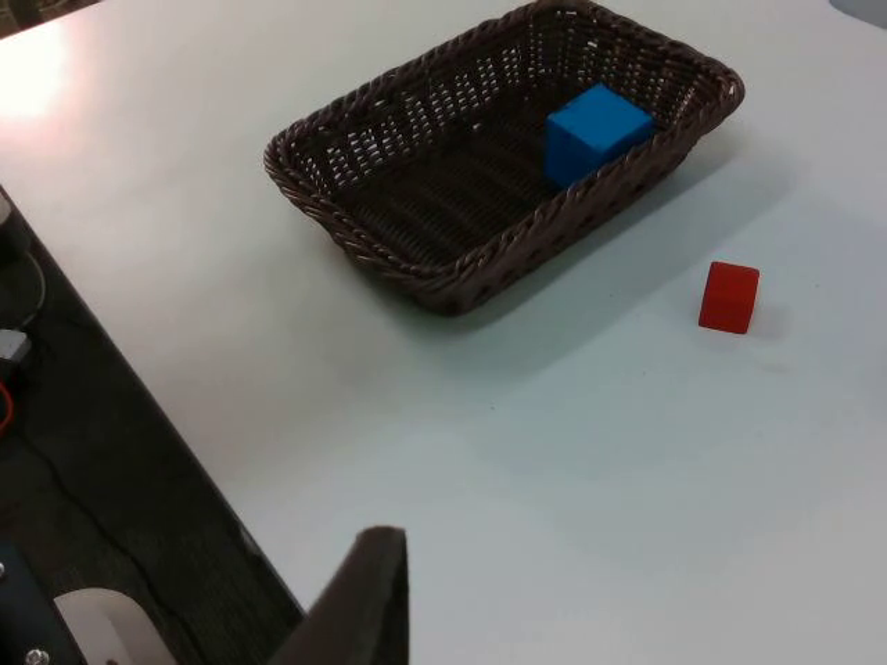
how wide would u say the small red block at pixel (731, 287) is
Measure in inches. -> 1.1 in
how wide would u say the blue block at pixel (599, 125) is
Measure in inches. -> 2.6 in
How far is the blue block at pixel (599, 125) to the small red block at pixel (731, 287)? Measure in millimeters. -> 140 mm
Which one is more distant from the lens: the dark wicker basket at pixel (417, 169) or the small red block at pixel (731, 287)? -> the dark wicker basket
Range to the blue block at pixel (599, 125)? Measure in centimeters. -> 55.3 cm
